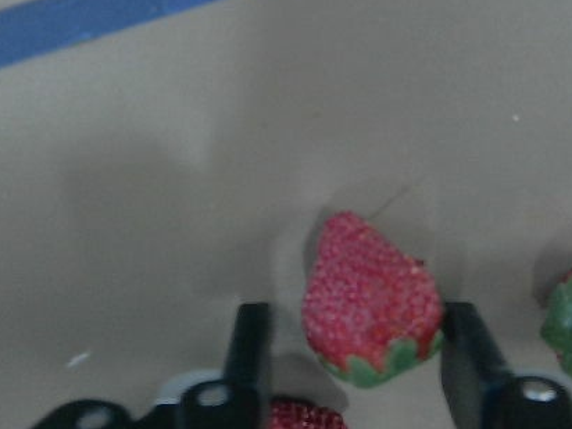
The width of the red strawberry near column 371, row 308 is 3.0 cm.
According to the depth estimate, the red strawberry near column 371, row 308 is 13.0 cm from the camera.
